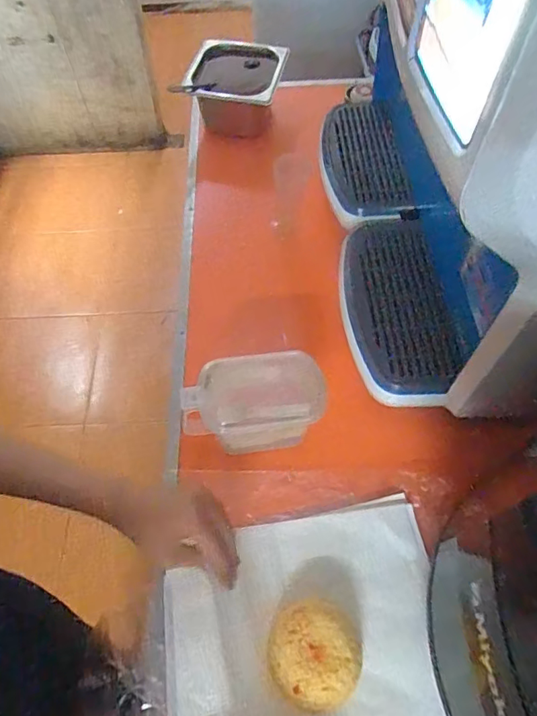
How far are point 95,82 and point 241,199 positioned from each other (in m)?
1.52

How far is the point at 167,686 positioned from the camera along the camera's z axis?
477mm

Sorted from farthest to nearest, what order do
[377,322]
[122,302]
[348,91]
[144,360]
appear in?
[122,302], [144,360], [348,91], [377,322]

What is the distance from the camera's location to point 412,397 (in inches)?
22.22

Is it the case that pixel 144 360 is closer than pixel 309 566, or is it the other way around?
pixel 309 566

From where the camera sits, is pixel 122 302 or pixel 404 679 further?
pixel 122 302

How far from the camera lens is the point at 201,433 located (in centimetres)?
58.9

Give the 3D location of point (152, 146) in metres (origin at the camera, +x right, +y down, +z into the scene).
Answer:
(-0.526, -0.958, 2.131)

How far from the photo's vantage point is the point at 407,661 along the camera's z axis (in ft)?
1.63

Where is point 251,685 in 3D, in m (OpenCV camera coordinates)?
(-0.017, 0.302, 0.483)

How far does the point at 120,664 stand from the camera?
0.48 meters

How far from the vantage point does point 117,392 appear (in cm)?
154.0

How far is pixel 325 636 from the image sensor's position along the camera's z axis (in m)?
0.47

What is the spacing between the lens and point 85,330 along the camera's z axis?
5.417ft

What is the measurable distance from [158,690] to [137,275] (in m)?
1.49

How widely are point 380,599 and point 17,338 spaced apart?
1547mm

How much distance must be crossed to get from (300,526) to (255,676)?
0.462 feet

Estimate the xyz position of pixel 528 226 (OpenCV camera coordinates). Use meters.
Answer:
(0.154, -0.079, 0.295)

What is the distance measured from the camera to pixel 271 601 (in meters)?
0.52

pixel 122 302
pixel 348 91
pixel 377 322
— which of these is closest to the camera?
pixel 377 322

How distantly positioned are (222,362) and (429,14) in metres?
0.36

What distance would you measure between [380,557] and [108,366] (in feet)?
3.81

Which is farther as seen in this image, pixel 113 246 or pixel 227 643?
pixel 113 246
